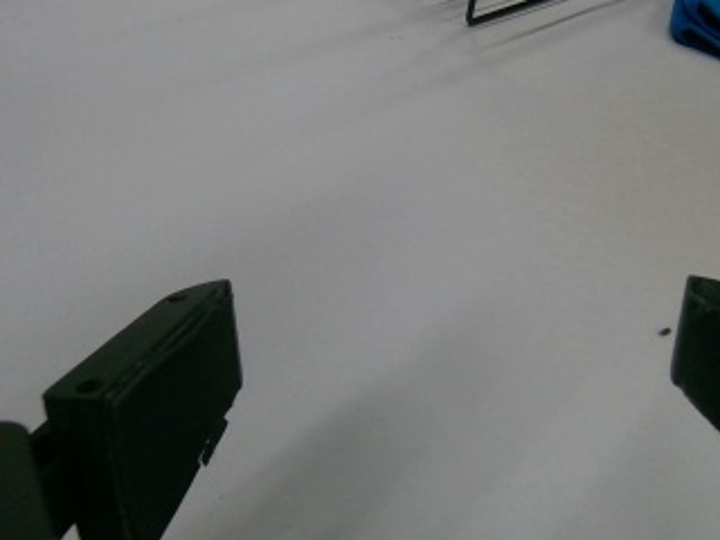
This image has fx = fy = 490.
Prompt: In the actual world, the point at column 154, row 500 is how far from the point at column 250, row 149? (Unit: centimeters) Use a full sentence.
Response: Measured in 3D, the distance from the point at column 154, row 500 to the point at column 250, row 149 is 16.6cm.

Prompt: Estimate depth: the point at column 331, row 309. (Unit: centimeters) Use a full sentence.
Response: The picture puts the point at column 331, row 309 at a depth of 16.4cm.

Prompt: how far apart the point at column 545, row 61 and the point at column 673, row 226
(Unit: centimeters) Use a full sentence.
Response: The Euclidean distance from the point at column 545, row 61 to the point at column 673, row 226 measures 13.0cm.

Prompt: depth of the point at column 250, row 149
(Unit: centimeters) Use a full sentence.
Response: Looking through the camera, the point at column 250, row 149 is about 21.1cm away.

